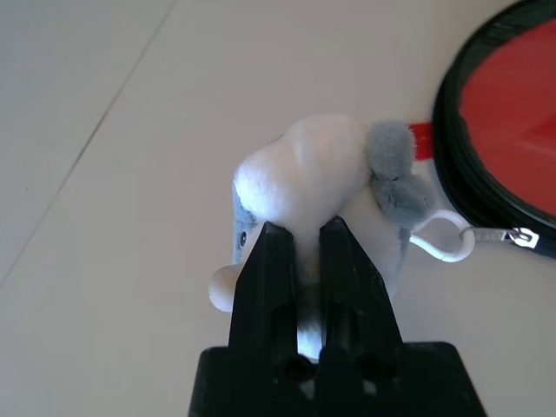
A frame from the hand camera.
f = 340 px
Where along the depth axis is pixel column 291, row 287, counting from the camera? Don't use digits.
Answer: Nine centimetres.
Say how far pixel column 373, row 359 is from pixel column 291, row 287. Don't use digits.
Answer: Three centimetres.
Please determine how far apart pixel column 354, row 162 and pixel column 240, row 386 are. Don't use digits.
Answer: Eight centimetres.
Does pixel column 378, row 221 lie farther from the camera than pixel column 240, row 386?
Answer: Yes.
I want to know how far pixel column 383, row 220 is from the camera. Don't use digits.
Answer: Twelve centimetres.
